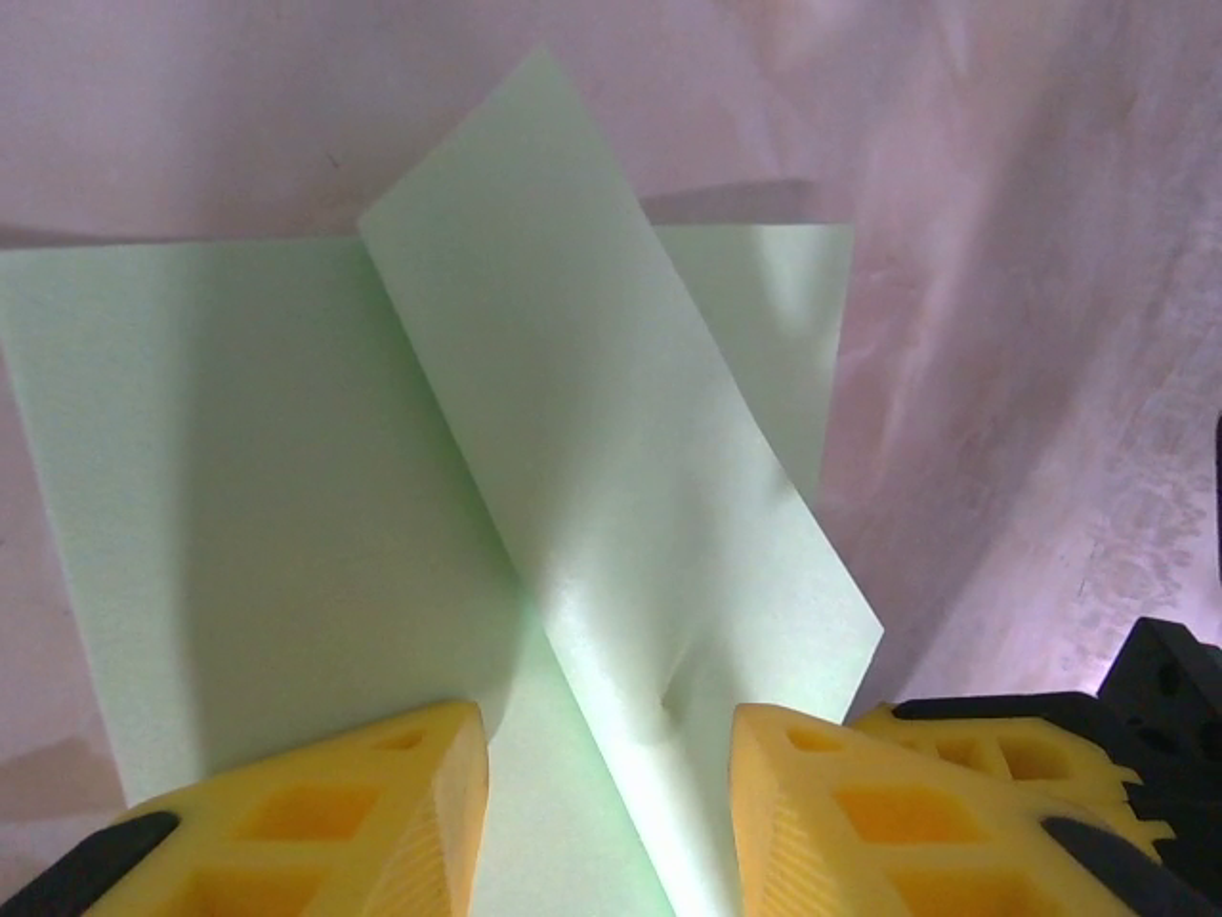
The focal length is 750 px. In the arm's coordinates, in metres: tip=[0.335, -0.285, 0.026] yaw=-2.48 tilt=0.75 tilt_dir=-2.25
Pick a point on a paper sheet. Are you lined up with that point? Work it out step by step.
Paper sheet: pixel (694, 593)
Spot straight below the gripper: (550, 699)
Error right in the picture: about 0.024 m
Error up in the picture: about 0.009 m
Picture right, in the arm's axes = (cos(yaw), sin(yaw)) = (cos(-2.48), sin(-2.48)) = (-0.789, -0.614)
Picture up, in the arm's axes = (-sin(yaw), cos(yaw)) = (0.614, -0.789)
Move = error right * picture right + error up * picture up = 0.024 * (-0.789, -0.614) + 0.009 * (0.614, -0.789) = (-0.013, -0.022) m
New position = tip + move = (0.335, -0.285) + (-0.013, -0.022) = (0.322, -0.307) m
Distance to move = sqrt((-0.013)^2 + (-0.022)^2) = 0.026 m
Lined up (within 0.02 m)? 0.026 >= 0.02, so no
